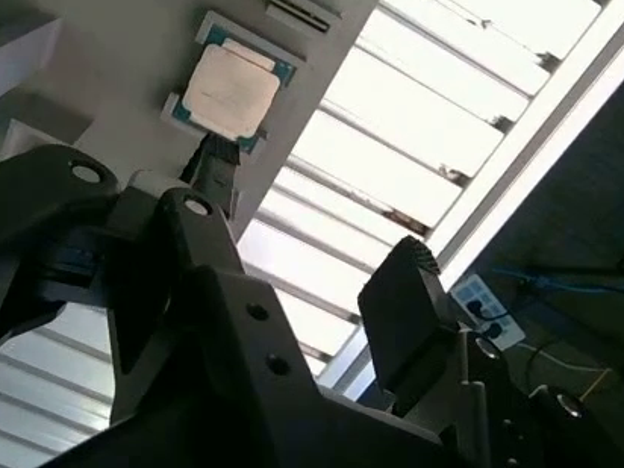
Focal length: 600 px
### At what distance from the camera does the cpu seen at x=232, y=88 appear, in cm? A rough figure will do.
approximately 31 cm

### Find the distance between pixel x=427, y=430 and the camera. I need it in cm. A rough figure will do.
approximately 10 cm

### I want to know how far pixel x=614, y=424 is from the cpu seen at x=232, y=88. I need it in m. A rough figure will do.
approximately 1.63 m

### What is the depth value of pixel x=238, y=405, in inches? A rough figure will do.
approximately 3 in

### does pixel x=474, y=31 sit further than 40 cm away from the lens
no

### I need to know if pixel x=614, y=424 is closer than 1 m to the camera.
no

